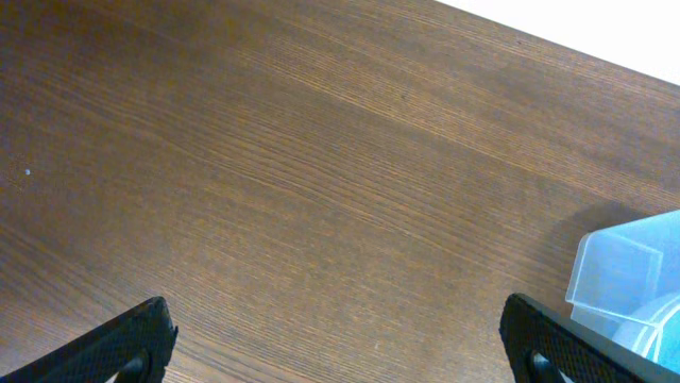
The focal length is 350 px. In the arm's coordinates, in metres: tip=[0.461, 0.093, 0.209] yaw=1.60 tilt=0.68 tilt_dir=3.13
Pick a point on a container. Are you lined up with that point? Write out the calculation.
Container: at (624, 283)
Spot straight below the gripper: (333, 285)
Gap right in the picture ≈ 0.265 m
Gap up in the picture ≈ 0.002 m
Picture right, in the arm's axes = (cos(yaw), sin(yaw)) = (cos(1.60), sin(1.60)) = (-0.029, 1.000)
Picture up, in the arm's axes = (-sin(yaw), cos(yaw)) = (-1.000, -0.029)
Move = gap right * picture right + gap up * picture up = 0.265 * (-0.029, 1.000) + 0.002 * (-1.000, -0.029) = (-0.010, 0.265) m
Goal = tip + move = (0.461, 0.093) + (-0.010, 0.265) = (0.451, 0.358) m
Length of the move = sqrt((-0.010)^2 + 0.265^2) = 0.265 m
Lined up (within 0.02 m)? 0.265 >= 0.02, so no
